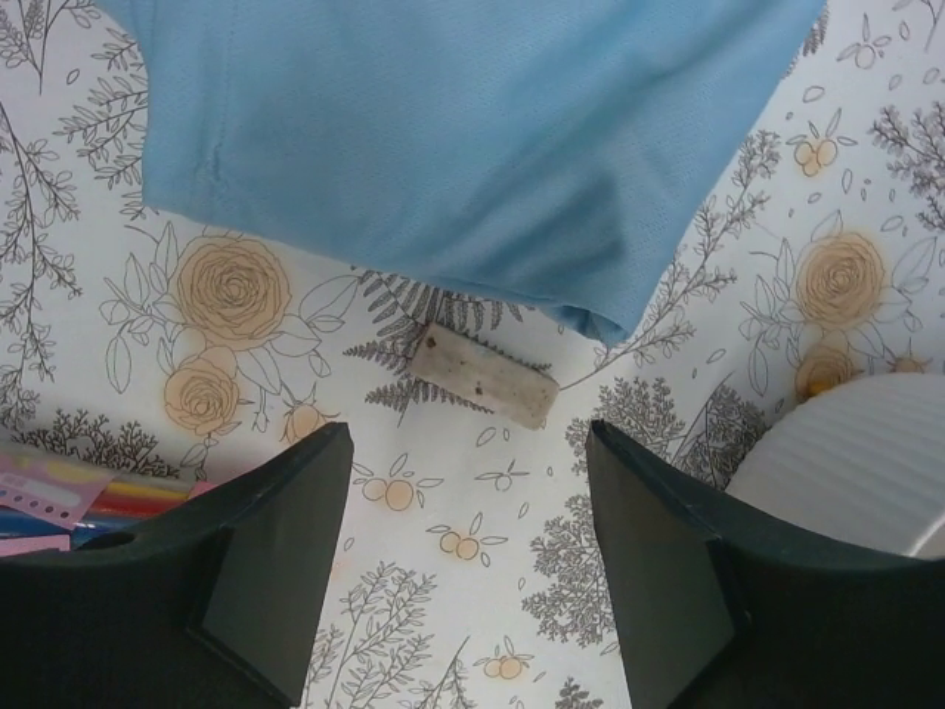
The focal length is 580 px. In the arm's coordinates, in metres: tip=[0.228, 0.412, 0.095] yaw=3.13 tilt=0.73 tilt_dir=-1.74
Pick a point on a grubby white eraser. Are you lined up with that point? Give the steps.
Grubby white eraser: pixel (454, 362)
Where the gripper would land if lowered vertically: (444, 387)
Offset right in the image: about 0.003 m
Offset up in the image: about 0.009 m
Image right, in the arm's axes = (cos(yaw), sin(yaw)) = (cos(3.13), sin(3.13)) = (-1.000, 0.012)
Image up, in the arm's axes = (-sin(yaw), cos(yaw)) = (-0.012, -1.000)
Move = offset right * image right + offset up * image up = 0.003 * (-1.000, 0.012) + 0.009 * (-0.012, -1.000) = (-0.003, -0.009) m
New position = tip + move = (0.228, 0.412) + (-0.003, -0.009) = (0.225, 0.403) m
Distance to move = sqrt((-0.003)^2 + (-0.009)^2) = 0.009 m
Lined up (within 0.02 m)? 0.009 < 0.02, so yes
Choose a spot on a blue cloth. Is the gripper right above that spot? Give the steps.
Blue cloth: pixel (523, 151)
Where the gripper would land if lowered vertically: (444, 387)
Offset right in the image: about 0.025 m
Offset up in the image: about 0.080 m
Image right, in the arm's axes = (cos(yaw), sin(yaw)) = (cos(3.13), sin(3.13)) = (-1.000, 0.012)
Image up, in the arm's axes = (-sin(yaw), cos(yaw)) = (-0.012, -1.000)
Move = offset right * image right + offset up * image up = 0.025 * (-1.000, 0.012) + 0.080 * (-0.012, -1.000) = (-0.026, -0.080) m
New position = tip + move = (0.228, 0.412) + (-0.026, -0.080) = (0.202, 0.332) m
Distance to move = sqrt((-0.026)^2 + (-0.080)^2) = 0.084 m
Lined up (within 0.02 m)? 0.084 >= 0.02, so no
